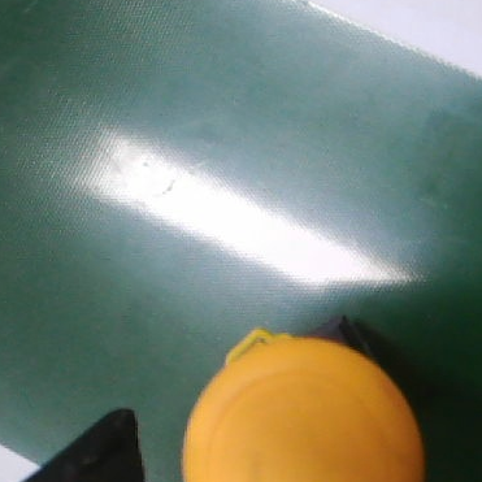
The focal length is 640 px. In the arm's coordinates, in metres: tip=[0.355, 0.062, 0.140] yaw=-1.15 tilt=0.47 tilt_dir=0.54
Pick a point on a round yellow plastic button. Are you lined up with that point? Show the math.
Round yellow plastic button: at (304, 464)
Where the gripper would land: (341, 453)
Gap right in the picture ≈ -0.004 m
Gap up in the picture ≈ 0.002 m
Picture right, in the arm's axes = (cos(yaw), sin(yaw)) = (cos(-1.15), sin(-1.15)) = (0.408, -0.913)
Picture up, in the arm's axes = (-sin(yaw), cos(yaw)) = (0.913, 0.408)
Move = gap right * picture right + gap up * picture up = -0.004 * (0.408, -0.913) + 0.002 * (0.913, 0.408) = (0.000, 0.004) m
New position = tip + move = (0.355, 0.062) + (0.000, 0.004) = (0.355, 0.066) m
Distance to move = sqrt(0.000^2 + 0.004^2) = 0.004 m
Lined up (within 0.02 m)? 0.004 < 0.02, so yes
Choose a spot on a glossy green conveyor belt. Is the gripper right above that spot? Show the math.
Glossy green conveyor belt: at (137, 150)
Where the gripper would land: (341, 453)
Gap right in the picture ≈ -0.057 m
Gap up in the picture ≈ 0.075 m
Picture right, in the arm's axes = (cos(yaw), sin(yaw)) = (cos(-1.15), sin(-1.15)) = (0.408, -0.913)
Picture up, in the arm's axes = (-sin(yaw), cos(yaw)) = (0.913, 0.408)
Move = gap right * picture right + gap up * picture up = -0.057 * (0.408, -0.913) + 0.075 * (0.913, 0.408) = (0.045, 0.083) m
New position = tip + move = (0.355, 0.062) + (0.045, 0.083) = (0.400, 0.145) m
Distance to move = sqrt(0.045^2 + 0.083^2) = 0.094 m
Lined up (within 0.02 m)? 0.094 >= 0.02, so no
